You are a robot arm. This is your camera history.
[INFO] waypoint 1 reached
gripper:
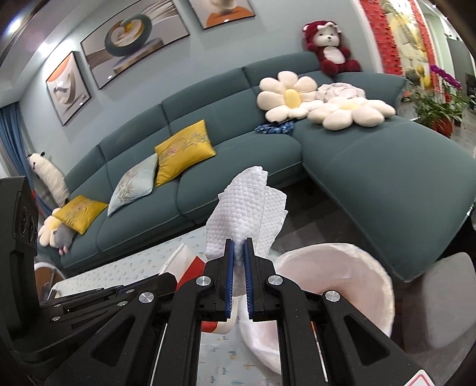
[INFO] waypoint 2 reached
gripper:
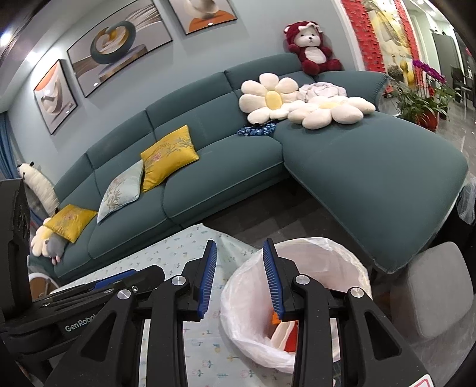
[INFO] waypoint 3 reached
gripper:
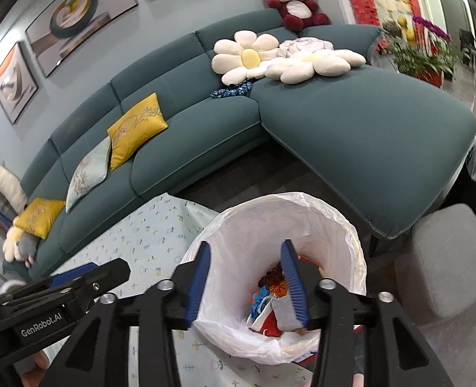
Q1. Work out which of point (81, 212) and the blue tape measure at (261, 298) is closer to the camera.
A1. the blue tape measure at (261, 298)

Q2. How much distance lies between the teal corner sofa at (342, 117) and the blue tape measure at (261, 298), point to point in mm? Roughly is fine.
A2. 515 mm

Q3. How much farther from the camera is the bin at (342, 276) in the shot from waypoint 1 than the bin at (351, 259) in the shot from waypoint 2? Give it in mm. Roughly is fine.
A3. 53 mm

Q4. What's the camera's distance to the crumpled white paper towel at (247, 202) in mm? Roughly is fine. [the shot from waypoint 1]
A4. 129 mm

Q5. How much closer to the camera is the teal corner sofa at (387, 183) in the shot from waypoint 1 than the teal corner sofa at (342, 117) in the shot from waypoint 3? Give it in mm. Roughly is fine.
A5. 77 mm

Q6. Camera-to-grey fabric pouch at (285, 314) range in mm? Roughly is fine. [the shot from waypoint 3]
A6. 321 mm

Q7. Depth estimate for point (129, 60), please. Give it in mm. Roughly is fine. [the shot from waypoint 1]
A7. 1026 mm

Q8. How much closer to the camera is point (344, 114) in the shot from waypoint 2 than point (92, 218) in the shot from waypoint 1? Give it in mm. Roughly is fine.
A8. 471 mm

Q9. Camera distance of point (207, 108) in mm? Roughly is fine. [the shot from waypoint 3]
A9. 955 mm

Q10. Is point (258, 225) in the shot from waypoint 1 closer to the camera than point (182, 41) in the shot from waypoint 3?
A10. yep

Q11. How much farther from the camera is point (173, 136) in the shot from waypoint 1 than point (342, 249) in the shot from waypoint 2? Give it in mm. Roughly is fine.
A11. 908 mm

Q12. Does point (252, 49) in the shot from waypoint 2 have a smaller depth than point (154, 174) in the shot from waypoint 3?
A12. nope

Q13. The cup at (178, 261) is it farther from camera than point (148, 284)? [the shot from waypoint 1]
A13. yep

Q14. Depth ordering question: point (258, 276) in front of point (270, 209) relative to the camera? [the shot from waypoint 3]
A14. nope

